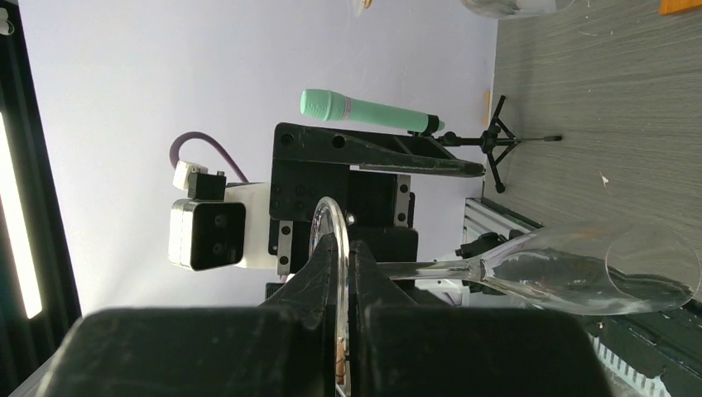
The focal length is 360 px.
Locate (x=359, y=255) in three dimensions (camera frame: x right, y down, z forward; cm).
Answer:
(0.2, 1.7, 11.3)

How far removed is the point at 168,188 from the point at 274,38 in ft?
1.307

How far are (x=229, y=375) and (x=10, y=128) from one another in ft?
8.907

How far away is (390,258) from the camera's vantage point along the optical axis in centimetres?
24.5

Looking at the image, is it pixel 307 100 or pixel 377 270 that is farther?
pixel 307 100

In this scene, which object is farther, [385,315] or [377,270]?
[377,270]

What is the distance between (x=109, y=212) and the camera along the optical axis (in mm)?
782

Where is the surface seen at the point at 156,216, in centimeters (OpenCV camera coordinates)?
(-44.3, 3.7, 79.9)

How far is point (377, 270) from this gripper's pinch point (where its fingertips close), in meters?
0.051

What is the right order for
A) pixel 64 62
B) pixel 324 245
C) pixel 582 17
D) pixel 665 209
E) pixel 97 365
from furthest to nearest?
pixel 64 62, pixel 582 17, pixel 665 209, pixel 324 245, pixel 97 365

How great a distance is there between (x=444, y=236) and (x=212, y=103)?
0.632 meters

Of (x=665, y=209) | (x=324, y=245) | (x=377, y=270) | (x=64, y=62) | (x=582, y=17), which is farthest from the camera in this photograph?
(x=64, y=62)

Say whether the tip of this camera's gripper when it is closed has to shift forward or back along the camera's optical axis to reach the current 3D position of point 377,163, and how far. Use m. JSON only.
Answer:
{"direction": "forward", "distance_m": 0.046}

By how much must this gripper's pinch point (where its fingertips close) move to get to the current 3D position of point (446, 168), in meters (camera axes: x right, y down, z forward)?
(0.048, -0.032, 0.024)

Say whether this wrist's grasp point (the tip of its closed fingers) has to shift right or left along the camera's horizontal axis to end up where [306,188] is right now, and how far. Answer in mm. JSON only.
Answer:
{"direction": "left", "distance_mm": 27}

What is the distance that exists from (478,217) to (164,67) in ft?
2.476

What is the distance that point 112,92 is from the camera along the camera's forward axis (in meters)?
0.727

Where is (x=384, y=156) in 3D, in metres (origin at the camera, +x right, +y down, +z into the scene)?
(0.017, -0.023, 0.193)

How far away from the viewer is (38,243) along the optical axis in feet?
6.958

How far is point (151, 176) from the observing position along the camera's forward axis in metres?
0.777

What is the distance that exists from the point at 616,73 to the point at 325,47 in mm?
531

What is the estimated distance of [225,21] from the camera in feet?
2.381

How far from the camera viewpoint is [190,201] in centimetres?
21.9

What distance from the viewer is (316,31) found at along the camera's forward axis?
29.72 inches

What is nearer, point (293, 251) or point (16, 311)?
point (293, 251)

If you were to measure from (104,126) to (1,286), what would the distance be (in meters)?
1.866

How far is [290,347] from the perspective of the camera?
3.7 cm
